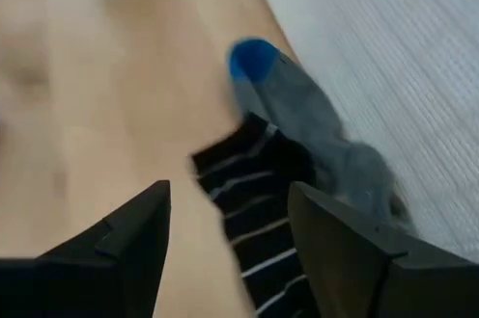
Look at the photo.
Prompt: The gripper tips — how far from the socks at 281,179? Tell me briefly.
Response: The separation between the fingertips and the socks at 281,179 measures 11.9 centimeters.

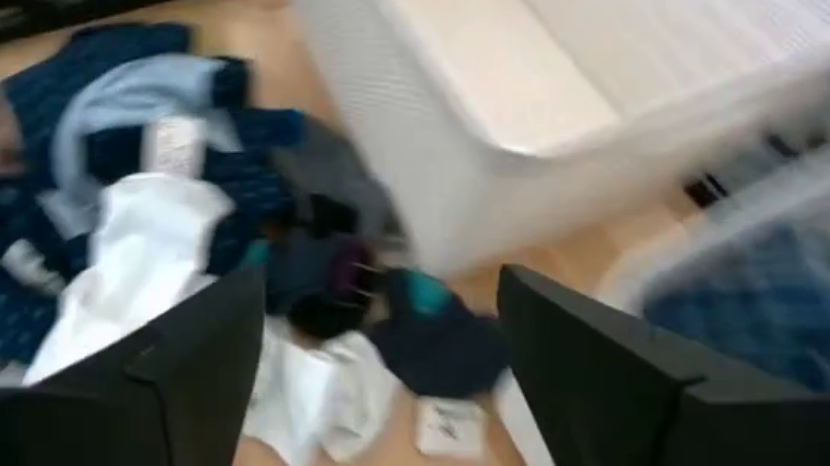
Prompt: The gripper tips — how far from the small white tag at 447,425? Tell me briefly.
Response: The separation between the fingertips and the small white tag at 447,425 measures 29.3 centimeters.

